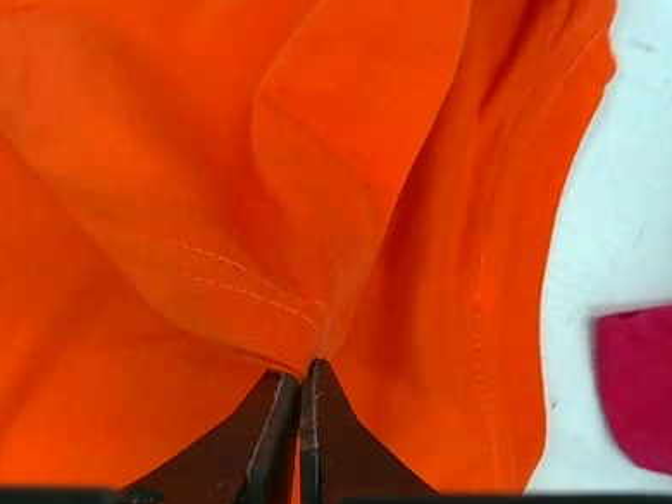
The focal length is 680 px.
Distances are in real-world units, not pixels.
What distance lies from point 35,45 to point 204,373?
0.390ft

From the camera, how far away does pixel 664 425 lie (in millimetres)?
248

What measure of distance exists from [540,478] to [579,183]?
0.371 ft

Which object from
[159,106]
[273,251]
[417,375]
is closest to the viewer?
[273,251]

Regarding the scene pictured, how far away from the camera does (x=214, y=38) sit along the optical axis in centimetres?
22.1

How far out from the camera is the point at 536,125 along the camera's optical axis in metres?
0.249

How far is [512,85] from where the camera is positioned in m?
0.251

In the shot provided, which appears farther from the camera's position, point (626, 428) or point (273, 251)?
point (626, 428)

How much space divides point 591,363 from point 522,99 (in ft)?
0.335

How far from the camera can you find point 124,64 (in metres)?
0.209

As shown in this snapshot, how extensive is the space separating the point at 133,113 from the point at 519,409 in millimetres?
166

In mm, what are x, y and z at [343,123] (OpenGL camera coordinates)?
(2, 35, -188)

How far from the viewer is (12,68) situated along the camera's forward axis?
207 millimetres

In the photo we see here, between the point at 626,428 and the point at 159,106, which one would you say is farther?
the point at 626,428

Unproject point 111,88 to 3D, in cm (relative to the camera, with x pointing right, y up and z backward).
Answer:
(-6.7, 4.8, -20.3)

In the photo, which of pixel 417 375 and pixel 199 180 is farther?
pixel 417 375

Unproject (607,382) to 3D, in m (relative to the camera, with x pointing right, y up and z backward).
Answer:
(0.103, -0.049, -0.253)

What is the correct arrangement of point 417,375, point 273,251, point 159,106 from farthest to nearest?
1. point 417,375
2. point 159,106
3. point 273,251

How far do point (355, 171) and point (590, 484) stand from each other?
0.159m

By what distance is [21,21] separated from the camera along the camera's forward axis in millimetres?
212

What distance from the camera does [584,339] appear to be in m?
0.255

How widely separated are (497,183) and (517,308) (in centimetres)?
4.6

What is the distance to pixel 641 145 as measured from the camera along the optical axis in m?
0.259
